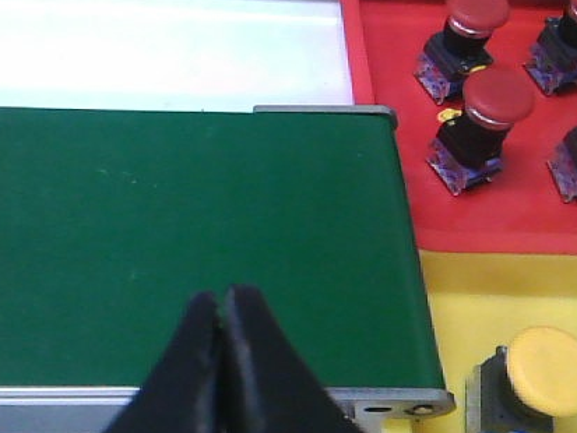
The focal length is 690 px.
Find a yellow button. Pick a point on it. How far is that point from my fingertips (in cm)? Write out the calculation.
Where the fingertips would meet: pixel (236, 344), depth ≈ 11.7 cm
Yellow button: pixel (553, 373), depth ≈ 28.6 cm
Forward = object depth - fingertip depth = 28.6 - 11.7 = 16.9 cm
Right of the fingertips ≈ 13.5 cm
Down from the fingertips ≈ 5.8 cm
Total distance = sqrt(forward^2 + right^2 + down^2) = sqrt(16.9^2 + 13.5^2 + 5.8^2) = 22.4 cm
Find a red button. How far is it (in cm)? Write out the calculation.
Position in the image: (477, 4)
Edge pixels: (447, 7), (509, 7)
Size in the image = 509 - 447 = 62 px
Real size ≈ 3.6 cm
Distance = focal length * real size / size in the image = 690 * 3.6 / 62 = 40.1 cm
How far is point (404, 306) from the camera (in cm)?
31.2
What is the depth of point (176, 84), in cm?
47.6
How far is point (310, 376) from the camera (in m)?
0.086
